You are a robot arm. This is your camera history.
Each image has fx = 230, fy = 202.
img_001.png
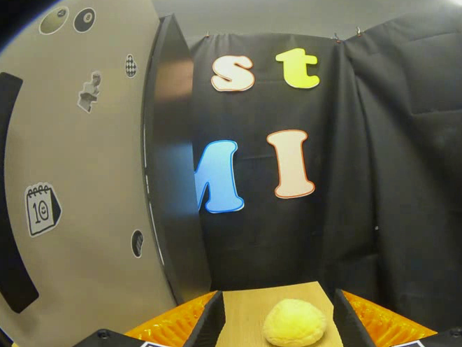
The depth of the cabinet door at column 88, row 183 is 20.0 cm.
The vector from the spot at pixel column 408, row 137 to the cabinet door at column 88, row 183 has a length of 82.7 cm.
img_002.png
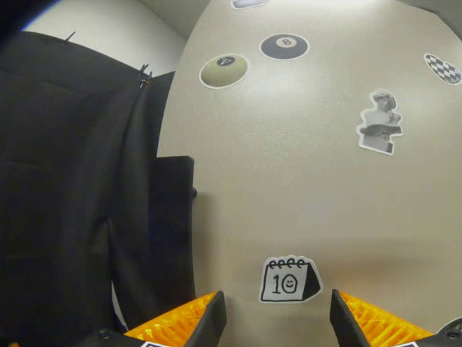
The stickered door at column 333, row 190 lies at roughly 15.6 cm from the camera.
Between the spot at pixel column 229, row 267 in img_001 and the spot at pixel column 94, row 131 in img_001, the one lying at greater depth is the spot at pixel column 229, row 267 in img_001.
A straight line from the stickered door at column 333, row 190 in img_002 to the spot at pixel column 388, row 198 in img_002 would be 4.8 cm long.
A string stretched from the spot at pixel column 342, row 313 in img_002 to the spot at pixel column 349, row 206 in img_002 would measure 9.1 cm.
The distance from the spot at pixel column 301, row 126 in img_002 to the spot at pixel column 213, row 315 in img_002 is 17.1 cm.
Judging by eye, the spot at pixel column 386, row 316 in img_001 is 7.0 cm from the camera.
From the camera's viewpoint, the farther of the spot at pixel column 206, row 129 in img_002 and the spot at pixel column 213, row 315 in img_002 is the spot at pixel column 206, row 129 in img_002.
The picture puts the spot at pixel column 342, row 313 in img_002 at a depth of 9.0 cm.
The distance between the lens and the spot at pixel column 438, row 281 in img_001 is 40.3 cm.
